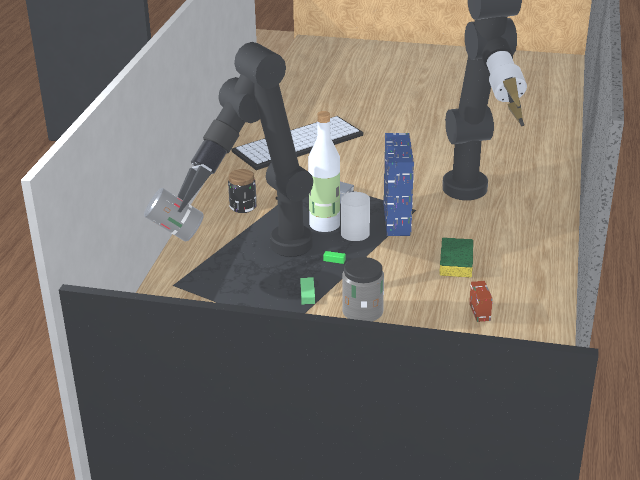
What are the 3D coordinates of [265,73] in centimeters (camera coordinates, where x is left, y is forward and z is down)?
(11.4, 226.9, -35.0)

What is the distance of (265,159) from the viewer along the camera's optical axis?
9.630ft

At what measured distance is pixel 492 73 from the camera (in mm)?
2439

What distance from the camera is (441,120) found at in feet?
10.374

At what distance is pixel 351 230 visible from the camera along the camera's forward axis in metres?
2.596

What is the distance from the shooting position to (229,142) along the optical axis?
234.7 cm

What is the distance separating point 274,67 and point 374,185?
652 mm

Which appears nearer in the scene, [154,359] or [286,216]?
[154,359]

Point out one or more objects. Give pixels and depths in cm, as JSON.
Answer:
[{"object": "sponge", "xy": [456, 257], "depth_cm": 248.6}, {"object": "jar", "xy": [242, 191], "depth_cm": 269.0}]

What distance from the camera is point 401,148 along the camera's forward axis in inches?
101.61

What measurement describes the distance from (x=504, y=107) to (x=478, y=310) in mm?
1087

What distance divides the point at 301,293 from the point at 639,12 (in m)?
3.946

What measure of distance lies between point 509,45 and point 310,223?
2.094ft

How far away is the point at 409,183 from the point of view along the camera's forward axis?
255.0 cm

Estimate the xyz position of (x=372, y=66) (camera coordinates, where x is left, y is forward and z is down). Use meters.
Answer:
(-0.170, 3.500, -0.562)

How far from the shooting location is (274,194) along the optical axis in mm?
2808

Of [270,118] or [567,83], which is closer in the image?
[270,118]
